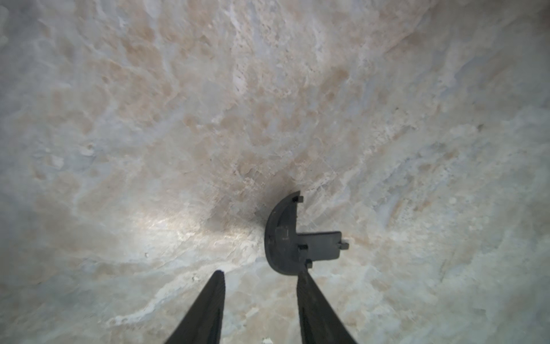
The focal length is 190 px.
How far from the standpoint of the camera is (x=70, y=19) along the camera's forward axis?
0.282 ft

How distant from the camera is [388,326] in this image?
16.5 cm

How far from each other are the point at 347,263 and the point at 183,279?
11.5cm

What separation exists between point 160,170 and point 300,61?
0.095m

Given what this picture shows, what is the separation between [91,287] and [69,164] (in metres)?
0.074

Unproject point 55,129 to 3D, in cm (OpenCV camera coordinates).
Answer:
(-10.4, -2.0, 9.6)

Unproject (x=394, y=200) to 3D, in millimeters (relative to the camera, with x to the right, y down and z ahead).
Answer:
(92, 18, 133)

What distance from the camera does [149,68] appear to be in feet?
0.311

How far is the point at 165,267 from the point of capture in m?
0.123

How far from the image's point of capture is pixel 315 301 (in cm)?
7.2

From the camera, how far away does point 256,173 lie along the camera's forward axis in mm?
115

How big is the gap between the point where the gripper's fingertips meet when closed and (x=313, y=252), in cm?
4.9

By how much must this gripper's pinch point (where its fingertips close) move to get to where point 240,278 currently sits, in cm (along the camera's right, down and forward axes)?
(-1.6, 1.7, 3.7)

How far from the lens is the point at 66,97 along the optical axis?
9.3cm

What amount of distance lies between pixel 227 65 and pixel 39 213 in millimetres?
126

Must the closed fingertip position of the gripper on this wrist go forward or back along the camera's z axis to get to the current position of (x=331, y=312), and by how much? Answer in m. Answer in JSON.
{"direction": "back", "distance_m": 0.028}

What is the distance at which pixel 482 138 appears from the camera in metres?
0.129

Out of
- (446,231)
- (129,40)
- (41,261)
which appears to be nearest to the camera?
(129,40)

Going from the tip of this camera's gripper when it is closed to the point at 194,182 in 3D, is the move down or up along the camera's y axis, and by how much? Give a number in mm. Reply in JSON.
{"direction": "up", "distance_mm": 45}

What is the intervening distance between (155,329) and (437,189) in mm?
218

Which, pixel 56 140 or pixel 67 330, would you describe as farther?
pixel 67 330

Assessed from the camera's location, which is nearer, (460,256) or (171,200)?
(171,200)

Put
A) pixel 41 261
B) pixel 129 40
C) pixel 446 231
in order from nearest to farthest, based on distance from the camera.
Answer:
1. pixel 129 40
2. pixel 41 261
3. pixel 446 231

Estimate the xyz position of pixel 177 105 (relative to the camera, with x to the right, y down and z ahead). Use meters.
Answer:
(-0.045, -0.032, 0.101)

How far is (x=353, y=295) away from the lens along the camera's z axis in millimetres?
151

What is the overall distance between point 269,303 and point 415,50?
178 millimetres

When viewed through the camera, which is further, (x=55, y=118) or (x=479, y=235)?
(x=479, y=235)
